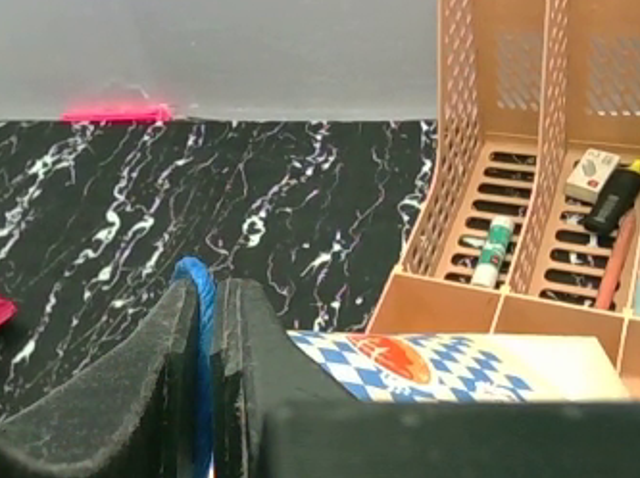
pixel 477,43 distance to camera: 68.7 centimetres
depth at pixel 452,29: 61.6 centimetres
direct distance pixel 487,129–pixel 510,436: 75.1 centimetres
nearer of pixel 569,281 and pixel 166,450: Pixel 166,450
